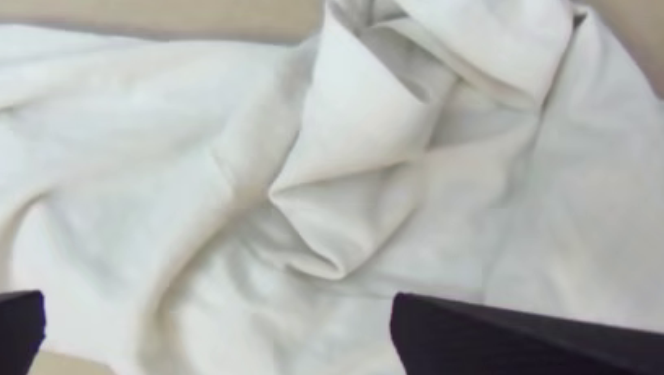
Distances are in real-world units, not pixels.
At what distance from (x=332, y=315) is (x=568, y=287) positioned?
3.68 inches

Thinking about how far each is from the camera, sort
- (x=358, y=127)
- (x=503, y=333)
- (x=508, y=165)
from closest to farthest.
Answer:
(x=503, y=333) < (x=358, y=127) < (x=508, y=165)

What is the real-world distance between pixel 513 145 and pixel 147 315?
154 mm

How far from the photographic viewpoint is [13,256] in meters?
0.21

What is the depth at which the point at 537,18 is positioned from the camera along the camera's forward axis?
202mm

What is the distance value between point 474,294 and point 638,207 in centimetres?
8.0

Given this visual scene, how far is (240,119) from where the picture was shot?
202mm

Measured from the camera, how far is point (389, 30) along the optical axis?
0.20 metres

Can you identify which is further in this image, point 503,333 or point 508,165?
point 508,165

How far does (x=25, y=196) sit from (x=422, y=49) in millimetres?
172

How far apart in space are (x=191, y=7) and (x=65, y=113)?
6.9 cm

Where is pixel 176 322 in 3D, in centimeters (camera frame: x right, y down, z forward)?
(-5.7, 5.1, 20.1)

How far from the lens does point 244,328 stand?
0.20 meters

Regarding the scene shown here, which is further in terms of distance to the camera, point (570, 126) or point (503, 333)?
point (570, 126)

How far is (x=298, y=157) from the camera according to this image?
195mm

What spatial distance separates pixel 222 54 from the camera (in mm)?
215

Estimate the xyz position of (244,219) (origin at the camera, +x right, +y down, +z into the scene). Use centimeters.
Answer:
(-3.2, 1.2, 20.5)

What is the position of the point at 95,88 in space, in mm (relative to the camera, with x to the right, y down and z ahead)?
(-97, -41, 214)

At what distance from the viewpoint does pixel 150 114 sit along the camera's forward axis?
21.3 cm

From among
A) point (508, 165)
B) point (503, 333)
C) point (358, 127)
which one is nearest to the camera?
point (503, 333)

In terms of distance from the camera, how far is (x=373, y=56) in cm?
18.5

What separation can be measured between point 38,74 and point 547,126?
21.5 cm
